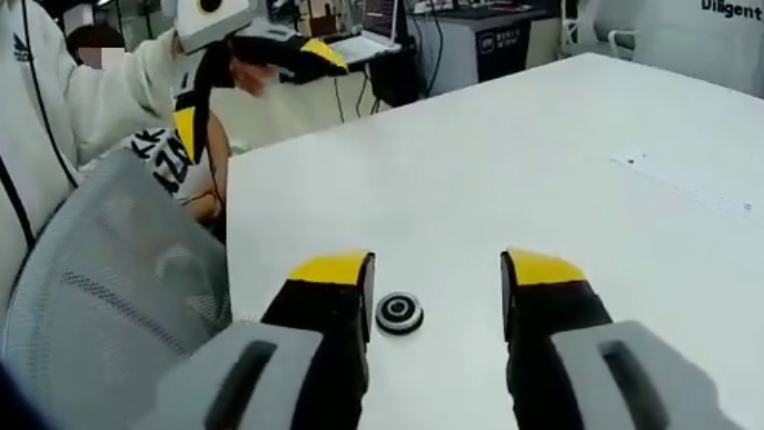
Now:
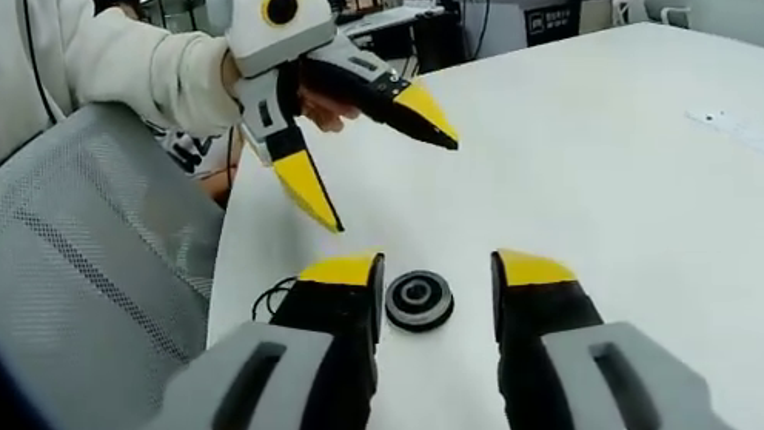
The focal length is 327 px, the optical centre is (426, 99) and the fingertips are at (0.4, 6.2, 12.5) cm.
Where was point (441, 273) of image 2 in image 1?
[414, 294]
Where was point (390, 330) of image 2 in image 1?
[379, 333]
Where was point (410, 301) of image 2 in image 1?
[394, 313]
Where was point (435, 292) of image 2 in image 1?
[410, 307]
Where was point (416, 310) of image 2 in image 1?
[399, 320]
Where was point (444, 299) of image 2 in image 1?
[417, 310]
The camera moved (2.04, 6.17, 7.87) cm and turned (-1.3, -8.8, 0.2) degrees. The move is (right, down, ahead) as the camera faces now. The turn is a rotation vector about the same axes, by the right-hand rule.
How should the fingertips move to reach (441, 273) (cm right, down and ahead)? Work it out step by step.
In image 1: (414, 294)
Lens distortion: too large to triangulate
Depth ≈ 21.2 cm
Right of the camera ≈ 1.1 cm
Down from the camera ≈ 12.5 cm
From the fingertips = (right, down, depth) − fingertips = (1.1, 12.5, 21.2) − (0.4, 6.2, 12.5) = (0.7, 6.3, 8.7) cm
If I closed now, would that point be between the fingertips? no
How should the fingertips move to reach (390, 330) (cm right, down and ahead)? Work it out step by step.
In image 1: (379, 333)
Lens distortion: too large to triangulate
Depth ≈ 16.9 cm
Right of the camera ≈ -2.3 cm
Down from the camera ≈ 14.6 cm
From the fingertips = (right, down, depth) − fingertips = (-2.3, 14.6, 16.9) − (0.4, 6.2, 12.5) = (-2.7, 8.4, 4.4) cm
If I closed now, would that point be between the fingertips? no
